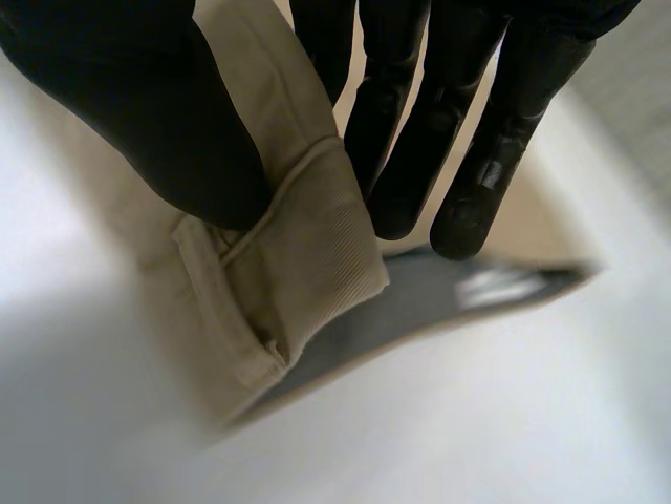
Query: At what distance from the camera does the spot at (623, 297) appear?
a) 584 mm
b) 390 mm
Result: b)
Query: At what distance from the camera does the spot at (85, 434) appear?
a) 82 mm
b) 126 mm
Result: b)
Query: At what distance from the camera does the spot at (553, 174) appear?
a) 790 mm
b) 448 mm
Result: b)
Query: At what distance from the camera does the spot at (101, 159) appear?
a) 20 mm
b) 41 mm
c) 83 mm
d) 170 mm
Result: d)
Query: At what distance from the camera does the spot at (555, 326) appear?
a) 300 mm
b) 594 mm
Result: a)
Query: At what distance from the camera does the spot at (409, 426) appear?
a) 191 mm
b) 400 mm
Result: a)
